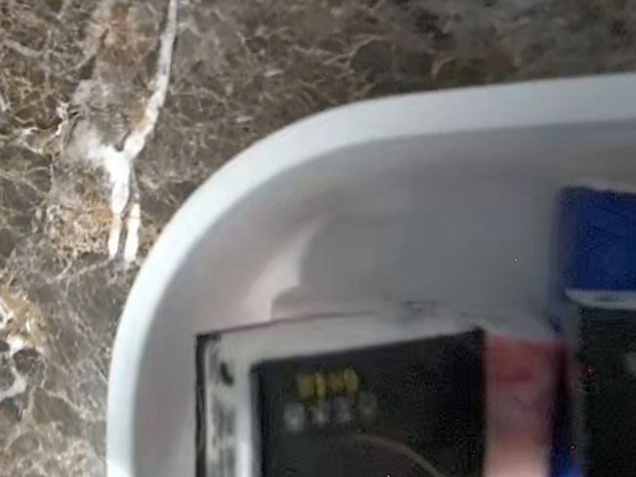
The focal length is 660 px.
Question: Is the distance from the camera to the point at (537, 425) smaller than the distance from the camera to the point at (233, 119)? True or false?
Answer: true

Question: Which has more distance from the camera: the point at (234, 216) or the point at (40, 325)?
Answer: the point at (40, 325)

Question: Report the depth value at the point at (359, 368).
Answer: 111 millimeters

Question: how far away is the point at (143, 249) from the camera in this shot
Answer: 178 millimeters

